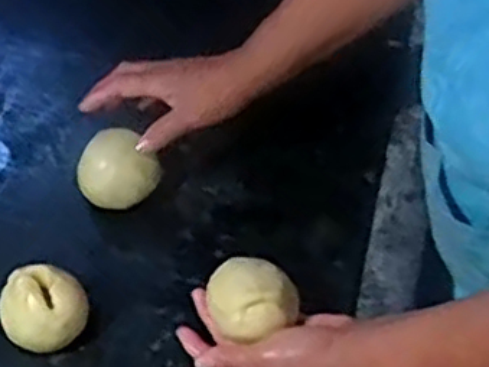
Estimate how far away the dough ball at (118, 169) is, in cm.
81.1
